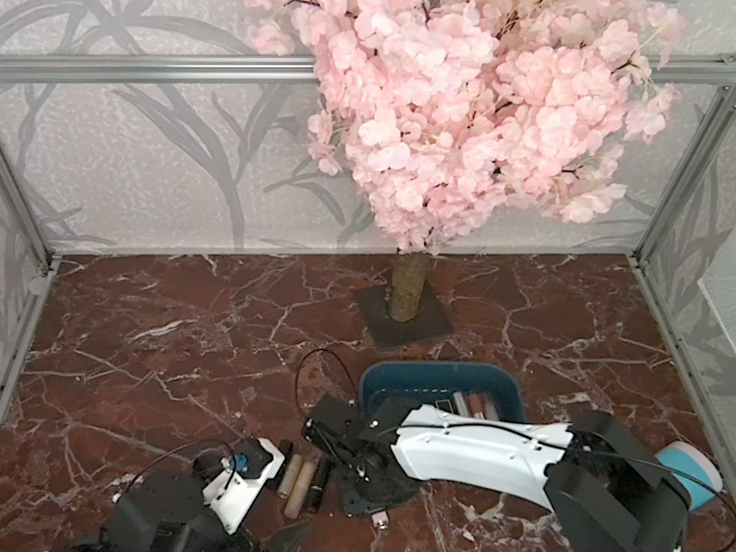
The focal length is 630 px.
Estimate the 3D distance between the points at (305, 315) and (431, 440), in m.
0.55
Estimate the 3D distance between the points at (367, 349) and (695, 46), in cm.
68.8
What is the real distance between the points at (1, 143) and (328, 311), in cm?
62.3
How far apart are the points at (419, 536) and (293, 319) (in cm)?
43.4
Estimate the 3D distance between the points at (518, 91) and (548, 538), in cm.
59.7
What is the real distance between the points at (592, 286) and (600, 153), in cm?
49.9
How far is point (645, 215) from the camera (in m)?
1.21
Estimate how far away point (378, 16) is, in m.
0.56
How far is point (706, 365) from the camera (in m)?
1.09
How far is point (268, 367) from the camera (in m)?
1.07
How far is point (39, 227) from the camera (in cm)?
121.4
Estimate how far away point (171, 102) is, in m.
1.03
